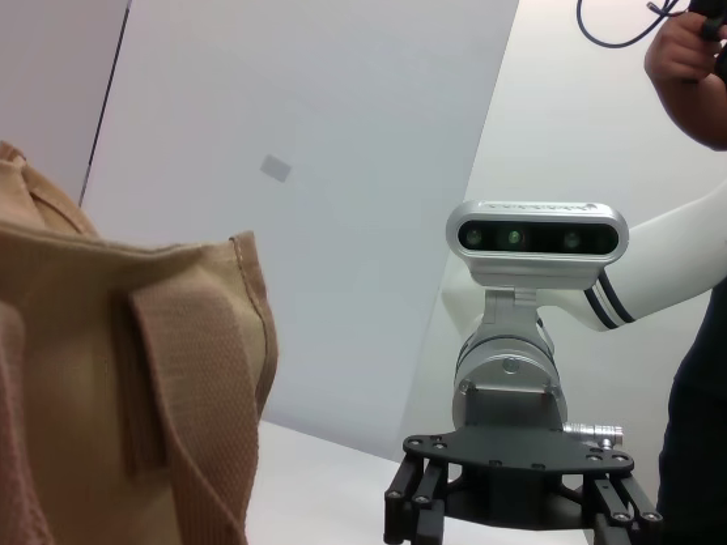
From the camera, how far is the spot at (377,311) (millimetres)? Format: JSON
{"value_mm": 843}
Less than 1000 mm between the lens and the spot at (611,395)? Format: JSON
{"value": false}
So how far away from us is the spot at (9,84) in this picture (millimetres)? Format: JSON
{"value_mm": 689}
Which is at less depth: the spot at (33,17) or the spot at (583,173)? Format: JSON
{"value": "spot at (33,17)"}
Tell me the distance between the camera and the spot at (287,392). I need it in millimetres. Format: JSON
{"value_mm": 857}
Find the depth of the spot at (462,60). I need it in millimetres. Format: JSON
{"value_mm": 820}
